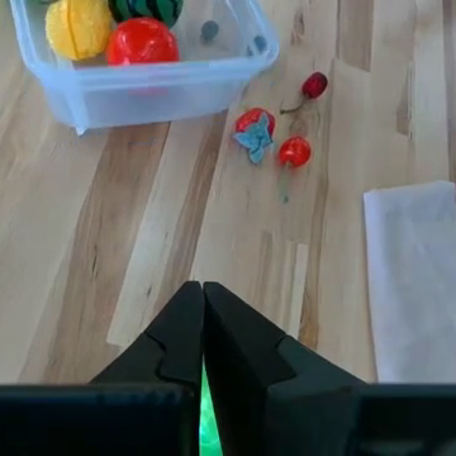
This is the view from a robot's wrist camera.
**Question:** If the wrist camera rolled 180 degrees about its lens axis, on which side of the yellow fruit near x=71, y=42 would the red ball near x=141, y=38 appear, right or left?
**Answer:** Left.

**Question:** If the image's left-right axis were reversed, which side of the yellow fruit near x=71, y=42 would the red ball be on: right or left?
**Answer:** Left.

